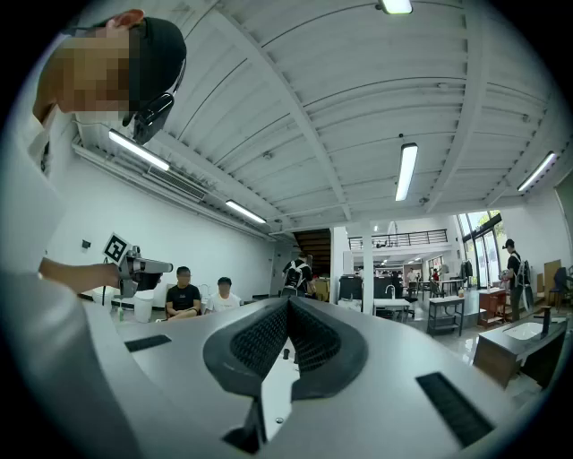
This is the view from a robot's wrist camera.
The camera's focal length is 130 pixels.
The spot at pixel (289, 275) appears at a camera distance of 2572 millimeters.
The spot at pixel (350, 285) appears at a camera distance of 2988 millimeters.
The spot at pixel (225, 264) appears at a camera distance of 3574 millimeters.
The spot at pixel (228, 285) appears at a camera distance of 1953 millimeters.
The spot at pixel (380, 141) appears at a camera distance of 1354 millimeters.
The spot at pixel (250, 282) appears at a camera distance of 4248 millimeters.
